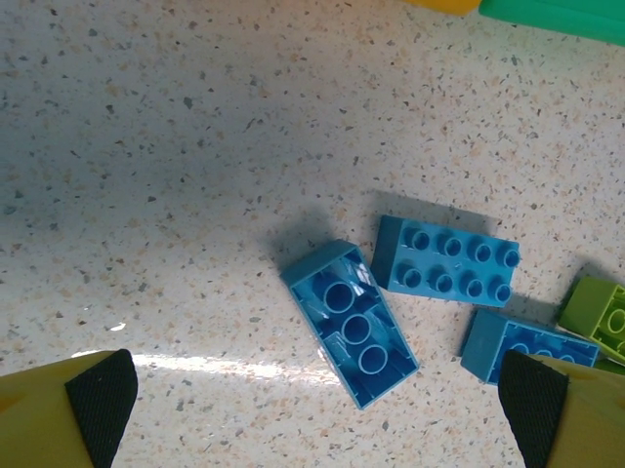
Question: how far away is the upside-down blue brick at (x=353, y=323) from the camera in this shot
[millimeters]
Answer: 159

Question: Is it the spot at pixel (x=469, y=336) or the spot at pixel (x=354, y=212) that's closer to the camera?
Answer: spot at pixel (x=354, y=212)

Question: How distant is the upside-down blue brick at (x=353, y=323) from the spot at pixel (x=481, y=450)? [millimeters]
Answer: 126

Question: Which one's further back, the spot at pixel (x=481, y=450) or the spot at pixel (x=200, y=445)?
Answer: spot at pixel (x=481, y=450)

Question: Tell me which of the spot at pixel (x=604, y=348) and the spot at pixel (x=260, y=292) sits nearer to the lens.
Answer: spot at pixel (x=260, y=292)

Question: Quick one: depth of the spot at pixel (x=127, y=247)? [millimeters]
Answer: 146

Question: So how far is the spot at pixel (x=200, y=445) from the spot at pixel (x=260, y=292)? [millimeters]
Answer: 72

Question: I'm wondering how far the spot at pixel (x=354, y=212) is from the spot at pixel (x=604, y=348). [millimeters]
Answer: 155

